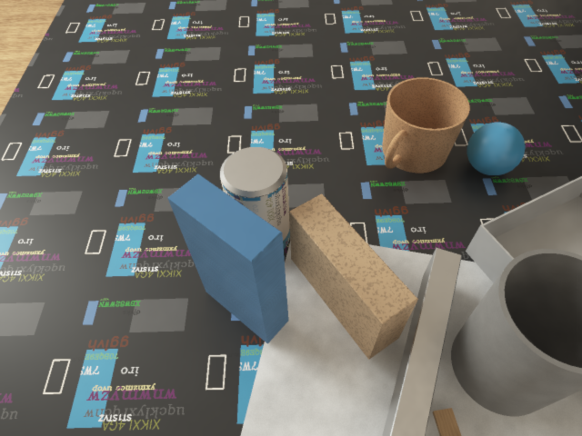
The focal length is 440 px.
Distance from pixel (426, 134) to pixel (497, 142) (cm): 8.8
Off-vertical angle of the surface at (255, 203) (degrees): 0
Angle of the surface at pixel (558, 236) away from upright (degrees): 90
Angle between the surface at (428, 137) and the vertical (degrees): 3
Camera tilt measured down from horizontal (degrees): 54
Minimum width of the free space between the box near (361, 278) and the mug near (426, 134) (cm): 12.4
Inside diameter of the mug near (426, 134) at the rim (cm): 9.4
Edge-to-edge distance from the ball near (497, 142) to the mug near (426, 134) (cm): 1.6
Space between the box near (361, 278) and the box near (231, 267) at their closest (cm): 4.3
